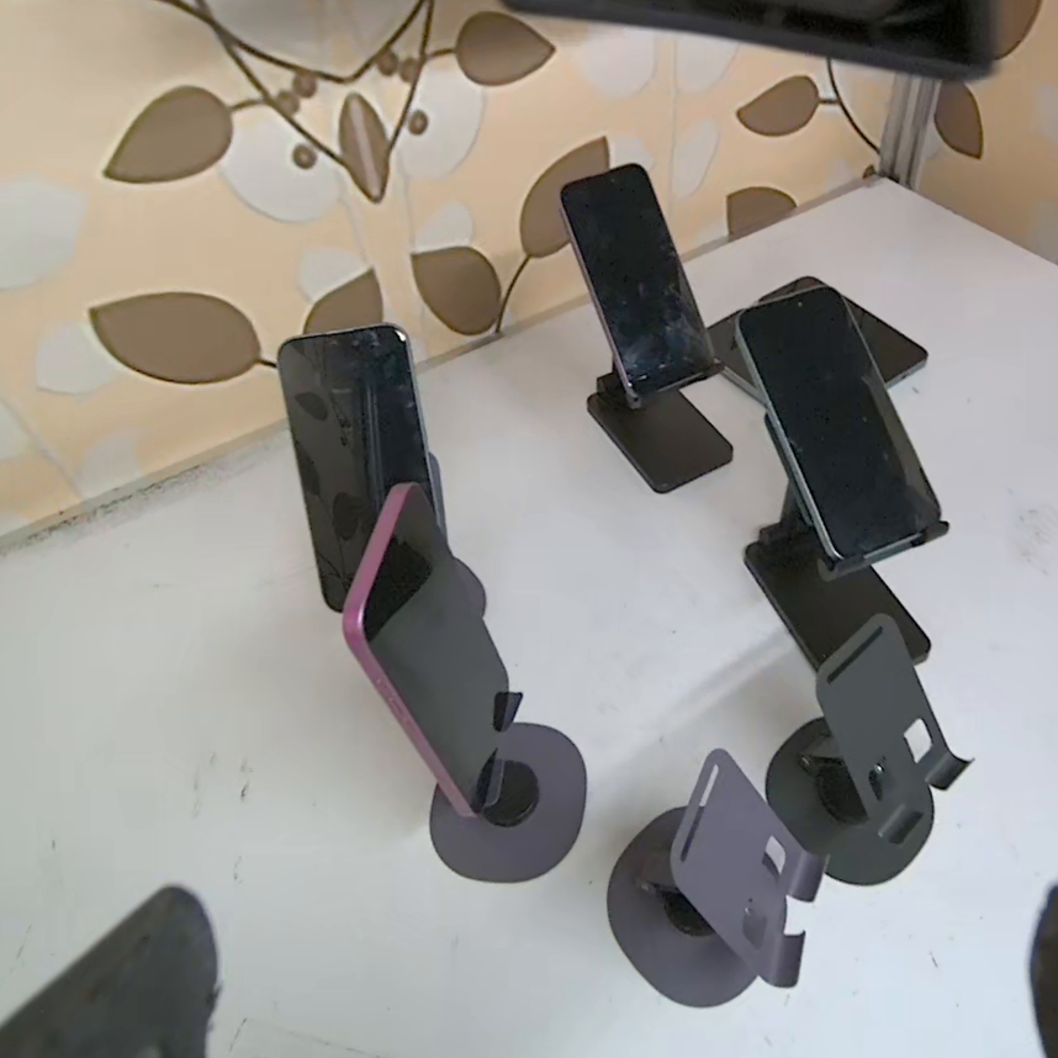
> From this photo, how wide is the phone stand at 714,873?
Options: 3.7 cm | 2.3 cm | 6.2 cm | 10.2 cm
10.2 cm
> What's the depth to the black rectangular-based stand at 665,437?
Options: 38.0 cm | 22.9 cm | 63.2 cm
63.2 cm
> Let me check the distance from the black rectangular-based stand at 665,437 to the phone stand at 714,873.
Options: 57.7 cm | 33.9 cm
33.9 cm
